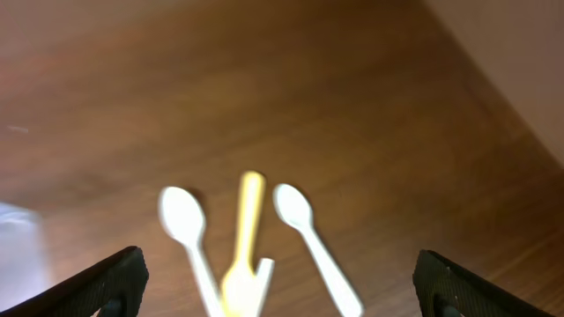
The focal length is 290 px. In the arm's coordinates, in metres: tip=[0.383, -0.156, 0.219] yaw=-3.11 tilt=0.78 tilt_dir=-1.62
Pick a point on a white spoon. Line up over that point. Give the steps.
White spoon: at (293, 206)
Where the gripper would land: (262, 260)
Offset right in the image ≈ 0.034 m
Offset up in the image ≈ 0.060 m
Image right, in the arm's axes = (cos(yaw), sin(yaw)) = (cos(-3.11), sin(-3.11)) = (-1.000, -0.032)
Image up, in the arm's axes = (-sin(yaw), cos(yaw)) = (0.032, -1.000)
Move = offset right * image right + offset up * image up = 0.034 * (-1.000, -0.032) + 0.060 * (0.032, -1.000) = (-0.032, -0.061) m
Target = tip + move = (0.383, -0.156) + (-0.032, -0.061) = (0.351, -0.217) m
Distance to move = sqrt((-0.032)^2 + (-0.061)^2) = 0.069 m
Lined up before moving (within 0.02 m)? 0.069 >= 0.02, so no
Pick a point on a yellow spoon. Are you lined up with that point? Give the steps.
Yellow spoon: at (240, 290)
Where the gripper would land: (262, 260)
Offset right in the image ≈ -0.023 m
Offset up in the image ≈ -0.030 m
Image right, in the arm's axes = (cos(yaw), sin(yaw)) = (cos(-3.11), sin(-3.11)) = (-1.000, -0.032)
Image up, in the arm's axes = (-sin(yaw), cos(yaw)) = (0.032, -1.000)
Move = offset right * image right + offset up * image up = -0.023 * (-1.000, -0.032) + (-0.030) * (0.032, -1.000) = (0.022, 0.031) m
Target = tip + move = (0.383, -0.156) + (0.022, 0.031) = (0.405, -0.125) m
Distance to move = sqrt(0.022^2 + 0.031^2) = 0.038 m
Lined up (within 0.02 m)? 0.038 >= 0.02, so no
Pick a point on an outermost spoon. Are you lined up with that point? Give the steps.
Outermost spoon: at (181, 215)
Where the gripper would land: (262, 260)
Offset right in the image ≈ -0.094 m
Offset up in the image ≈ 0.047 m
Image right, in the arm's axes = (cos(yaw), sin(yaw)) = (cos(-3.11), sin(-3.11)) = (-1.000, -0.032)
Image up, in the arm's axes = (-sin(yaw), cos(yaw)) = (0.032, -1.000)
Move = offset right * image right + offset up * image up = -0.094 * (-1.000, -0.032) + 0.047 * (0.032, -1.000) = (0.096, -0.044) m
Target = tip + move = (0.383, -0.156) + (0.096, -0.044) = (0.479, -0.200) m
Distance to move = sqrt(0.096^2 + (-0.044)^2) = 0.106 m
Lined up (within 0.02 m)? 0.106 >= 0.02, so no
